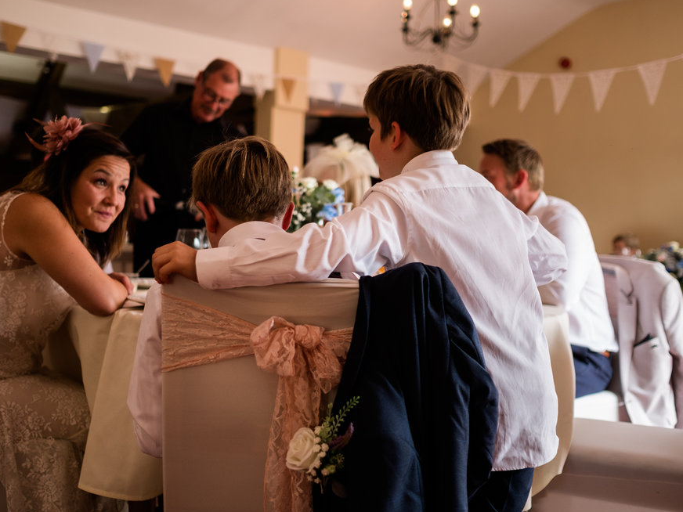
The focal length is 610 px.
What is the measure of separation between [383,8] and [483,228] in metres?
5.68

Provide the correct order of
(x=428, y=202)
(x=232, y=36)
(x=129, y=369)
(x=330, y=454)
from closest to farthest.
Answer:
(x=330, y=454), (x=428, y=202), (x=129, y=369), (x=232, y=36)

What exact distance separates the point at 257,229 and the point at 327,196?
3.17 feet

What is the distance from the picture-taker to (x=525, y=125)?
7657 mm

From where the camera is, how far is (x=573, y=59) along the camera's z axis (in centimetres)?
734

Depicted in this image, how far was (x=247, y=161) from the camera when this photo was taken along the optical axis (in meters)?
1.30

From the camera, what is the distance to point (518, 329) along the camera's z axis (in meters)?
1.24

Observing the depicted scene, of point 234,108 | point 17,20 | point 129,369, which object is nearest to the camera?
point 129,369

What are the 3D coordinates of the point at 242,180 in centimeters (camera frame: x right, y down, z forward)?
(-21, -16, 129)

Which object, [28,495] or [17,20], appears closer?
[28,495]

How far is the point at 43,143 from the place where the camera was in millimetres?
1949

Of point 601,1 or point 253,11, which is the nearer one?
point 253,11

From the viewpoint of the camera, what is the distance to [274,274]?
107 centimetres

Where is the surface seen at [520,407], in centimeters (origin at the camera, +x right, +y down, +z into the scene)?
(35, 30, 121)

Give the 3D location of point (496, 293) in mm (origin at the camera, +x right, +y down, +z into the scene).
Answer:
(307, 76, 1230)

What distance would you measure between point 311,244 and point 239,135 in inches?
22.2

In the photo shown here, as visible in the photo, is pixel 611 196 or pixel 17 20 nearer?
pixel 17 20

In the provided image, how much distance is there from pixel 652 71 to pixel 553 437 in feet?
21.0

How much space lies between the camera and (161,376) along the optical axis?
3.96ft

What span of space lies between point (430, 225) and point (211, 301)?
1.48 feet

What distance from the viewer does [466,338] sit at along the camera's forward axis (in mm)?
1070

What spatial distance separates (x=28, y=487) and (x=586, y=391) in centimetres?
190

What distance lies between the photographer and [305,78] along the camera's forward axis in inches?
269
